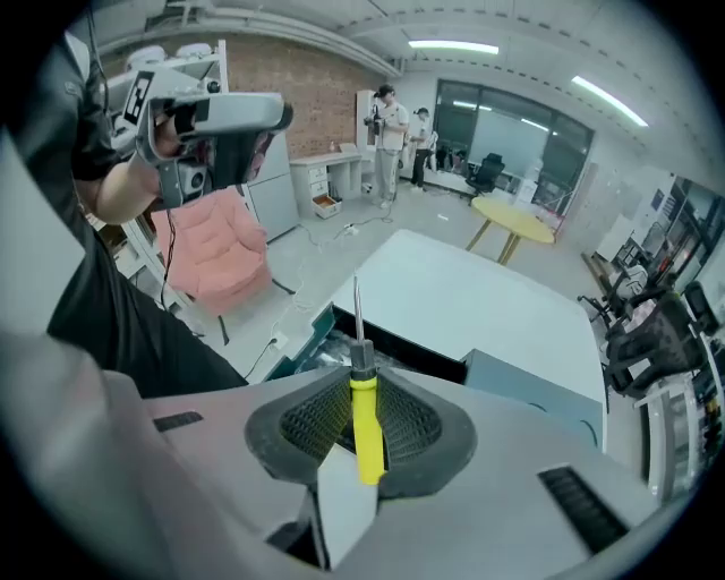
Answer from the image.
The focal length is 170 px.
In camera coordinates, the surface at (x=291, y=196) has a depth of 1807 mm.
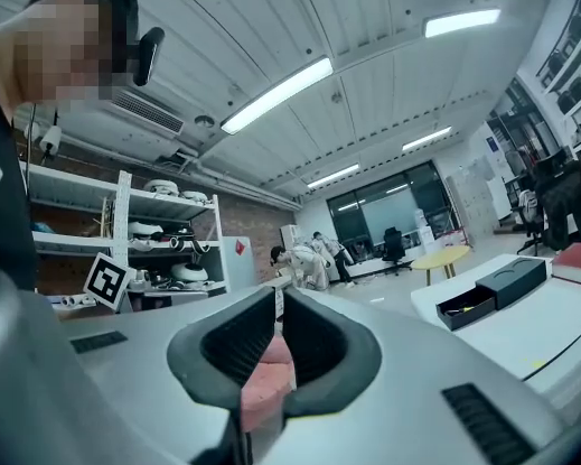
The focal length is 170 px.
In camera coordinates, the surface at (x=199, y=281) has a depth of 1466 mm.
